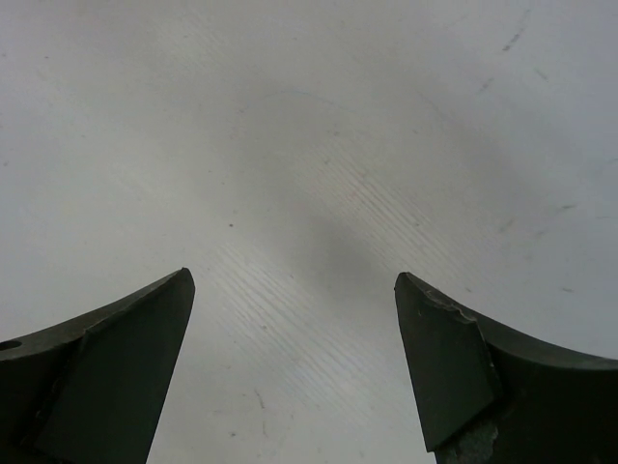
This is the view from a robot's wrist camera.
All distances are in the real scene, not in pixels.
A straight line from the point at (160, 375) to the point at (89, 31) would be 30.9 cm long.
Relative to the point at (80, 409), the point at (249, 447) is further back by 22.1 cm.
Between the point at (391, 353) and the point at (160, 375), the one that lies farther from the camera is the point at (391, 353).
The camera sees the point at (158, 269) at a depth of 30.2 cm.
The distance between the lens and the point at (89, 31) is 30.2 cm.
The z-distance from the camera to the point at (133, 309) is 10.0 cm.
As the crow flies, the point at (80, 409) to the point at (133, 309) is 2.8 cm.
